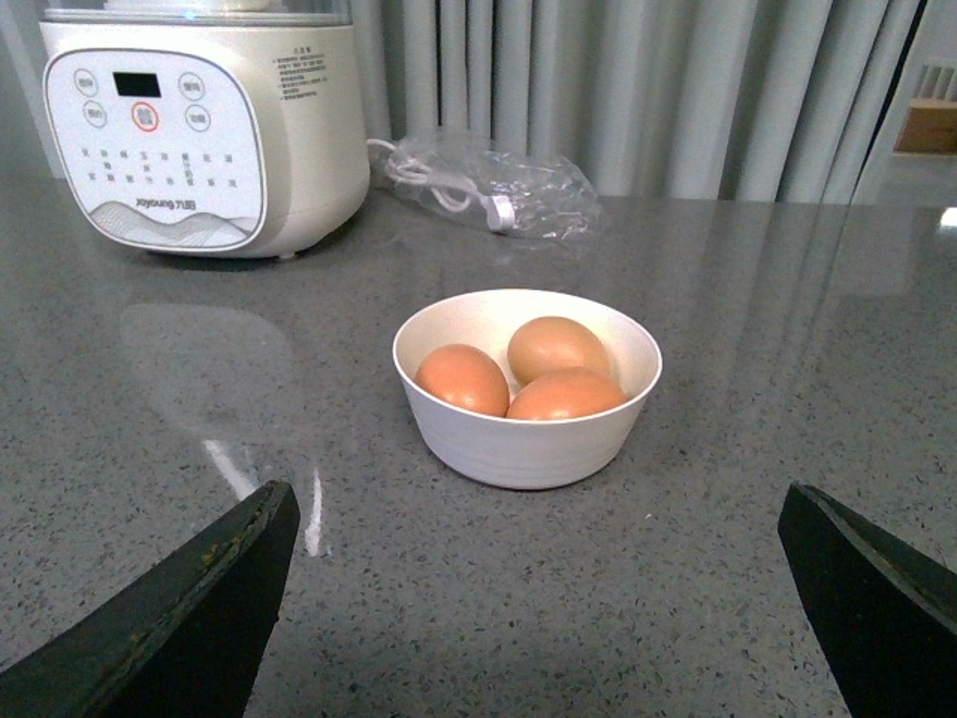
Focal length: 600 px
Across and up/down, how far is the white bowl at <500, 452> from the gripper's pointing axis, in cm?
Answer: Left: 0.1 cm, down: 7.4 cm.
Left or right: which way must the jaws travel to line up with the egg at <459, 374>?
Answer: Left.
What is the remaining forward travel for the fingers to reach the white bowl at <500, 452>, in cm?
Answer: 10.7 cm.
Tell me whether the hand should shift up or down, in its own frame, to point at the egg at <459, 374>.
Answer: Down.
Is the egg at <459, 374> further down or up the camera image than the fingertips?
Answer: Up.
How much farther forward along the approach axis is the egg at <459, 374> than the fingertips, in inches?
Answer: 5.7 in.
